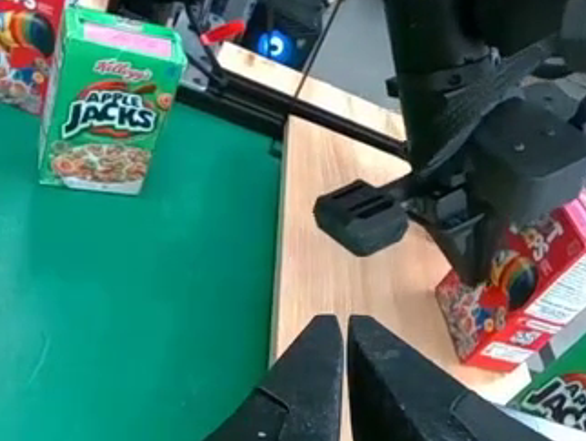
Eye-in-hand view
Planning a pinch grasp on the green cereal box @ (117, 55): how wide is it?
76 millimeters.

Checking: how far is the green cereal box @ (117, 55) from my camera right now?
367 millimeters.

